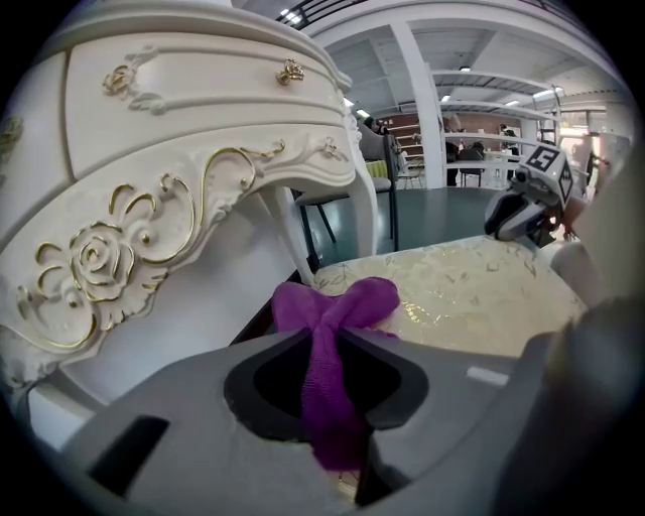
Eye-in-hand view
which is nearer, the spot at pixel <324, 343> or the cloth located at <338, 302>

Looks like the spot at pixel <324, 343>.

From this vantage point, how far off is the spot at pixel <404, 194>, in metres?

It's 1.812 metres away.

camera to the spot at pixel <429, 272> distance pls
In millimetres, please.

Close to 149 millimetres.

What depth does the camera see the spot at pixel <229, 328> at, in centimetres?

Somewhere near 50.6 centimetres.

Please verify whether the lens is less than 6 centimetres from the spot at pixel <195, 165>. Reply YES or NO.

NO

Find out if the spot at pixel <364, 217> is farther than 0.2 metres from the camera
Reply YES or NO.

YES

